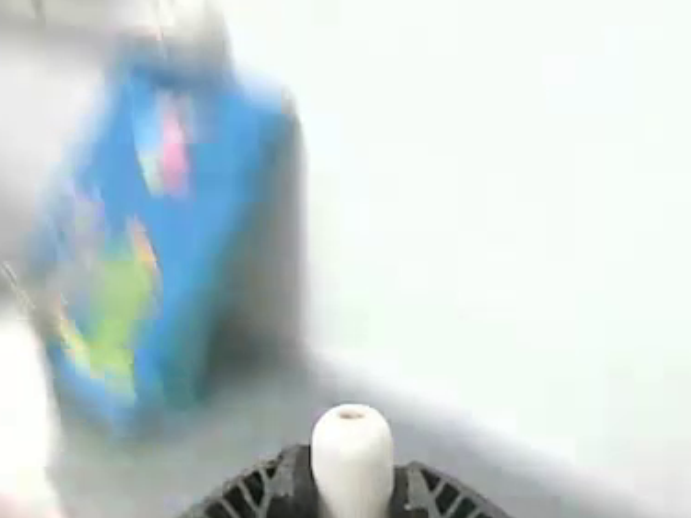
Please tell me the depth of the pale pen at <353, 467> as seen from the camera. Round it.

approximately 0.12 m

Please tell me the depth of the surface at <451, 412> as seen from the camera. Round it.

approximately 0.65 m

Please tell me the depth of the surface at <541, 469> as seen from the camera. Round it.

approximately 0.58 m

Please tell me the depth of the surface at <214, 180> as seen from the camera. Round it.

approximately 0.68 m

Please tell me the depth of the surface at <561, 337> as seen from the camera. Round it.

approximately 0.57 m

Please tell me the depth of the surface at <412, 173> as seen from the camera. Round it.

approximately 0.61 m

